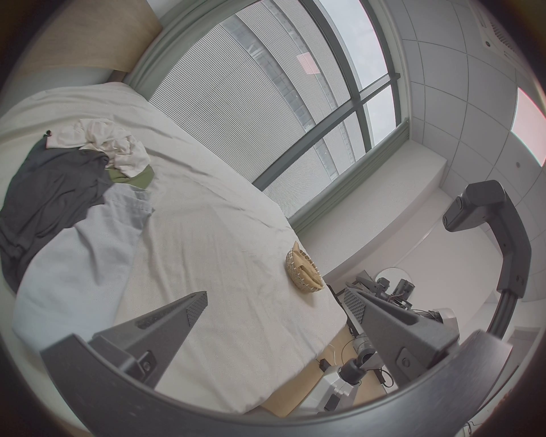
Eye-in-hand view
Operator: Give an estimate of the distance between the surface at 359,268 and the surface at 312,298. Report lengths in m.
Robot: 1.996 m.
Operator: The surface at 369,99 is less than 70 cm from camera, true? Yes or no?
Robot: No.
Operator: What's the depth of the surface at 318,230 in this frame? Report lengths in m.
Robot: 2.143 m.
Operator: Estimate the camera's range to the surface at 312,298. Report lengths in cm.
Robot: 73.4 cm.
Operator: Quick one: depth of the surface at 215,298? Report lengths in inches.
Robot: 12.6 in.
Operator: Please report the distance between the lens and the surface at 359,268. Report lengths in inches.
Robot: 87.1 in.
